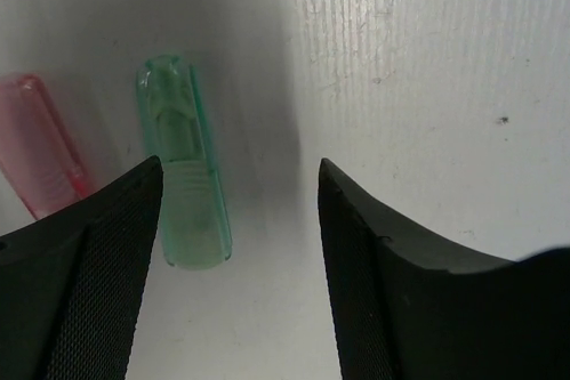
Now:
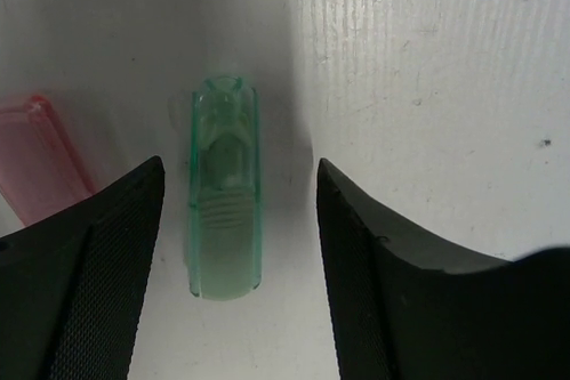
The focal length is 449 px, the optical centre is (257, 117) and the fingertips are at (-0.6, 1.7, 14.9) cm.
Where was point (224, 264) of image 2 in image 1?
[193, 233]
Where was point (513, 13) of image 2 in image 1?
out of view
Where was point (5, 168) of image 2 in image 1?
out of view
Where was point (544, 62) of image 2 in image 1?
[494, 41]
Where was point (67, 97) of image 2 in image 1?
[57, 77]
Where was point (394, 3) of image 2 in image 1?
out of view
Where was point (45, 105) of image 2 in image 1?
[36, 83]
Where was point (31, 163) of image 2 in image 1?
[23, 135]
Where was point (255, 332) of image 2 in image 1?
[233, 306]
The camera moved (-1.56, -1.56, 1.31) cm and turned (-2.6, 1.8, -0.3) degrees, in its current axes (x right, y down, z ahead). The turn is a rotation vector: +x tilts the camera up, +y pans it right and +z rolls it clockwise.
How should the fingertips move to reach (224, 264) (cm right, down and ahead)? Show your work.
Match in image 1: (193, 233)
Lens distortion: small
Without the rotation = (193, 233) rotated by (2.6, -1.8, 0.3) degrees = (179, 212)
Parallax in y = 212 − 264 = -52 px
Pixels from centre = 212 − 117 = 95 px
Depth = (focal length × move down − pixels from centre × move ahead) ÷ parallax = (449 × (-1.56) − 95 × 1.31) ÷ (-52) = (-700.44 − 124.45) ÷ (-52) = -824.89 ÷ (-52) = 15.9 cm
Right of the camera = (x − centre x) × depth ÷ focal length = (224 − 257) × 15.9 ÷ 449 = -1.2 cm
Down from the camera = (y − centre y) × depth ÷ focal length = (264 − 117) × 15.9 ÷ 449 = 5.2 cm
From the fingertips = (right, down, depth) − fingertips = (-1.2, 5.2, 15.9) − (-0.6, 1.7, 14.9) = (-0.6, 3.5, 1.0) cm
Between the fingers? no
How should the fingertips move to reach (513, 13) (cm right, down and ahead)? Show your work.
Match in image 1: out of view, so can't triangulate
Estimated depth ≈ 14.1 cm
Right of the camera = (x − centre x) × depth ÷ focal length = (513 − 257) × 14.1 ÷ 449 = 8.0 cm
Down from the camera = (y − centre y) × depth ÷ focal length = (13 − 117) × 14.1 ÷ 449 = -3.3 cm
From the fingertips = (right, down, depth) − fingertips = (8.0, -3.3, 14.1) − (-0.6, 1.7, 14.9) = (8.6, -5.0, -0.8) cm
Between the fingers? no
